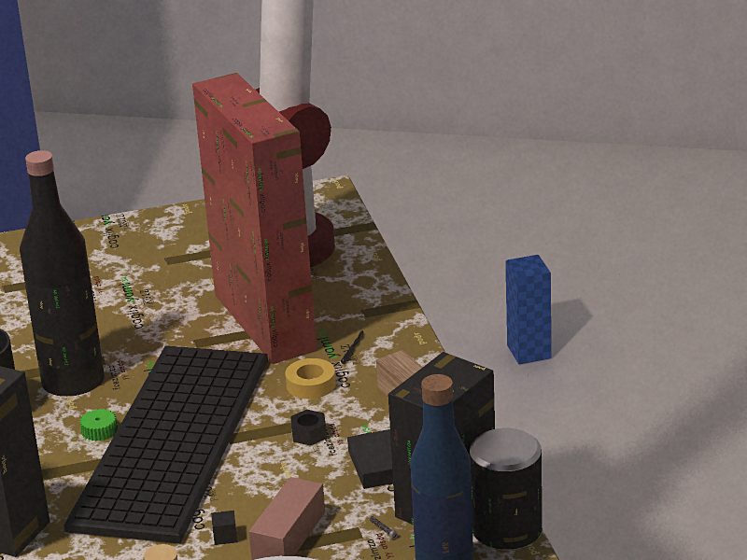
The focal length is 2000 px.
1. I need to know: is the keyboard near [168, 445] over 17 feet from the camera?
no
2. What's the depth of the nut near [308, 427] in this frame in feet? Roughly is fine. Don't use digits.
seven feet
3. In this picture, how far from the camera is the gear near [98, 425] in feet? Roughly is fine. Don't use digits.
eight feet
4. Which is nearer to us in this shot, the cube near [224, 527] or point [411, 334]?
the cube near [224, 527]
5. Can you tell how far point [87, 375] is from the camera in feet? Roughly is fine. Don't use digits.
eight feet
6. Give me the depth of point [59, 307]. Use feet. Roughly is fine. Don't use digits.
eight feet
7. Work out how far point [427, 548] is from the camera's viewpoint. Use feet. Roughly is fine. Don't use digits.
seven feet
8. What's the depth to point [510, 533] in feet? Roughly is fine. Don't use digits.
seven feet
